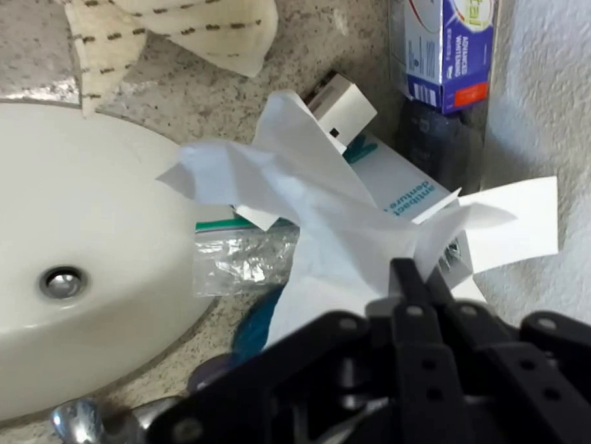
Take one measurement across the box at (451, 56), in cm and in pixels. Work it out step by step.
Actual size ~ 8.9 cm
Edges: (391, 56), (492, 56)
Size in the image = 492 - 391 = 101 px
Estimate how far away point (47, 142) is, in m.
0.414
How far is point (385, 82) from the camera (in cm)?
47.5
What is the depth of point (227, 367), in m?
0.584
